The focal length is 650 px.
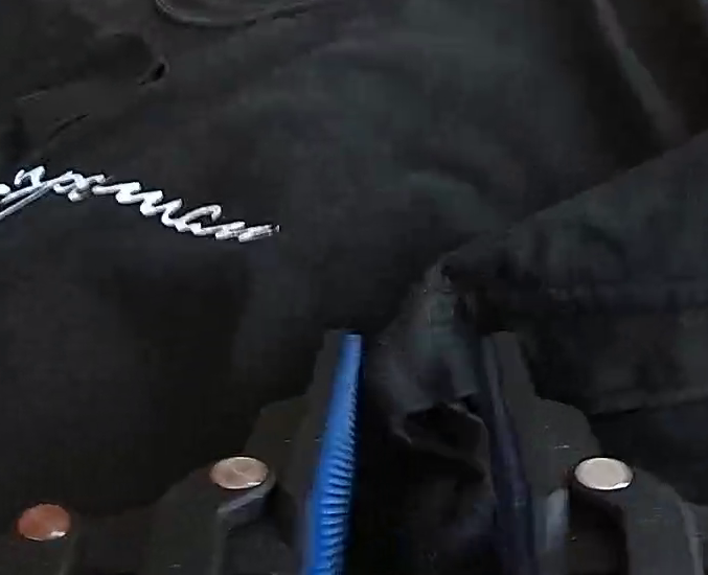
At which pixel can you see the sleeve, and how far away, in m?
(685, 305), 0.126 m

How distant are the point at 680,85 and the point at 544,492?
158mm

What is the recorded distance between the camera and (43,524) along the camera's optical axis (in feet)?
0.235

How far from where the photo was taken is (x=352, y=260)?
17.9cm

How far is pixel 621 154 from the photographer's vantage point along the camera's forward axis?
6.87 inches

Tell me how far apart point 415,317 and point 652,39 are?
13.5cm

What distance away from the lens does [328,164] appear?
20.0 centimetres

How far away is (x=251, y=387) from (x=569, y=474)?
0.108 metres

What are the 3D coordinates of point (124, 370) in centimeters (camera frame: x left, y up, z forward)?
(6.9, -2.6, 18.6)

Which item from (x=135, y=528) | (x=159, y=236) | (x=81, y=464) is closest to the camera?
(x=135, y=528)

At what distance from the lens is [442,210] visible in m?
0.180

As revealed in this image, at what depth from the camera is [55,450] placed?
0.177 m

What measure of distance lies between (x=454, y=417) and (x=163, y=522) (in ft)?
0.258

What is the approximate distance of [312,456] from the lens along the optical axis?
0.083 meters

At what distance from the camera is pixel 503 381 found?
0.096 metres

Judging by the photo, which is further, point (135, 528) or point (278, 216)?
point (278, 216)

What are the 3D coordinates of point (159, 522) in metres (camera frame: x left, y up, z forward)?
(0.023, -0.028, 0.071)

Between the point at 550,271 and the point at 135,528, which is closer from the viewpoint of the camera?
the point at 135,528
